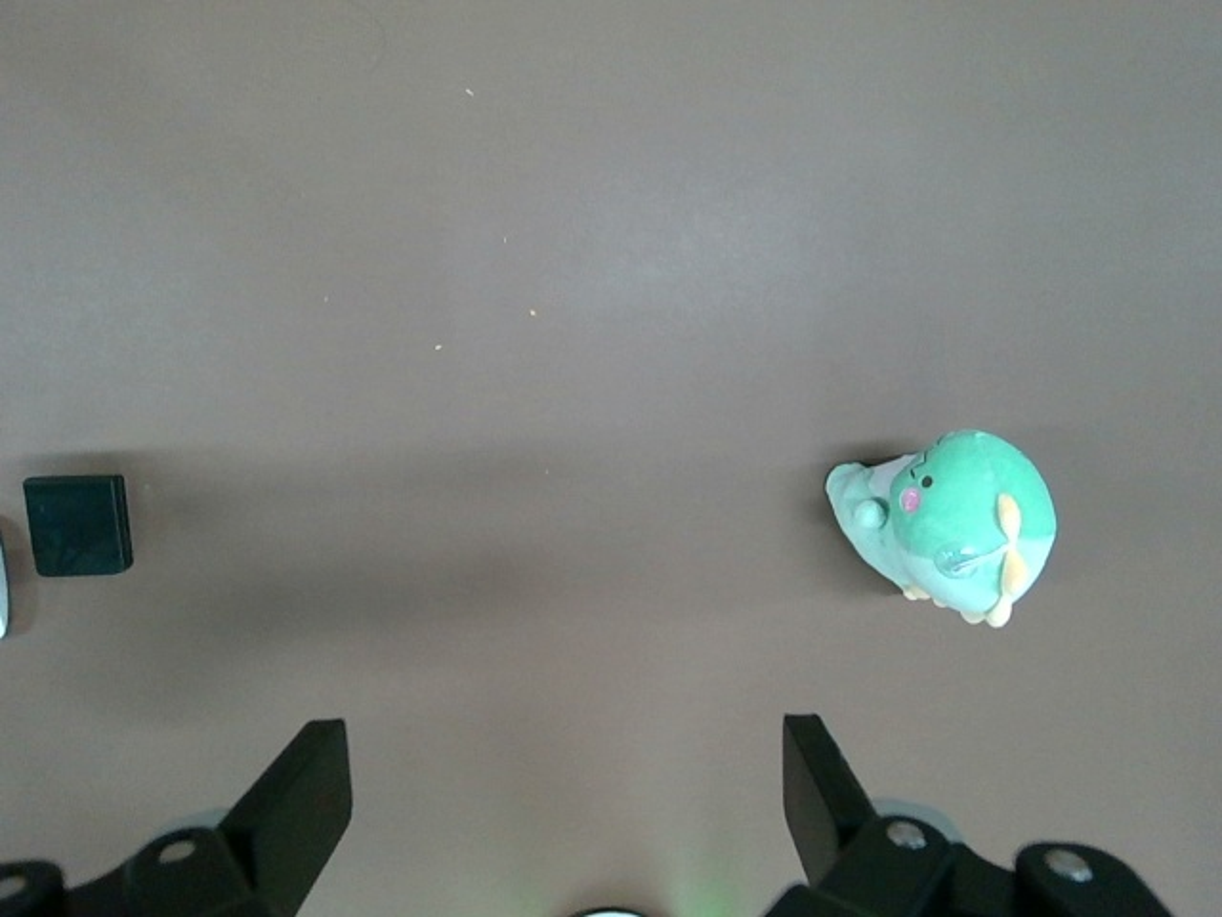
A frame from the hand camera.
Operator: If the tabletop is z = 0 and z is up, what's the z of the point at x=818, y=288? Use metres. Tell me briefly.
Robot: The point at x=818, y=288 is 0.000m above the tabletop.
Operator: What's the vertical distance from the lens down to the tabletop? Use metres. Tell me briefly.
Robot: The lens's height over the tabletop is 0.623m.
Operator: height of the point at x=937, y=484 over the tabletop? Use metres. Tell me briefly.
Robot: The point at x=937, y=484 is 0.155m above the tabletop.
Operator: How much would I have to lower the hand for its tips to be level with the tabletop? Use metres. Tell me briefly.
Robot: To bring its tips level with the tabletop, the hand must descend 0.470m.
